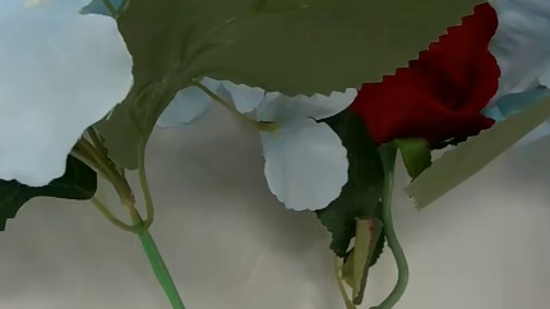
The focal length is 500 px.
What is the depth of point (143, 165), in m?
0.203
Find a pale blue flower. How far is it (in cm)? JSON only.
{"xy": [28, 73], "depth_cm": 9.3}
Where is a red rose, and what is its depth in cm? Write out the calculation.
Pixel: (449, 87)
Opposite edges: (375, 141), (493, 59)
Size in pixels = √((493 - 375)² + (141 - 59)²) = 144 px
Physical size ≈ 5.4 cm
Depth = focal length · physical size / size in pixels = 500 · 5.4 / 144 = 18.8 cm
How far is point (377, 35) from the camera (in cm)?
12.1
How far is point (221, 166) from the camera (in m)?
0.218
